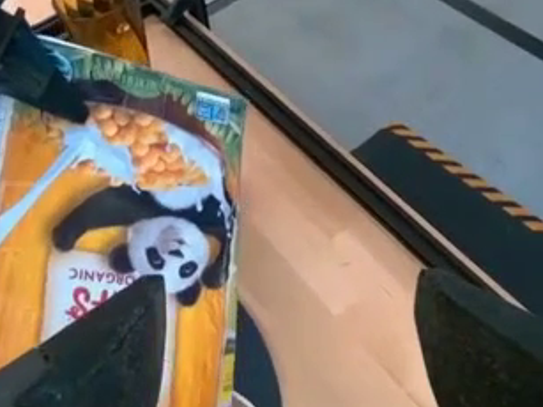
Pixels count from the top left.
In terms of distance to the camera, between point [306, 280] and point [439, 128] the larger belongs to point [439, 128].
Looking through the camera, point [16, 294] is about 33.6 cm away.
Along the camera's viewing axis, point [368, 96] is 186.9 cm out.
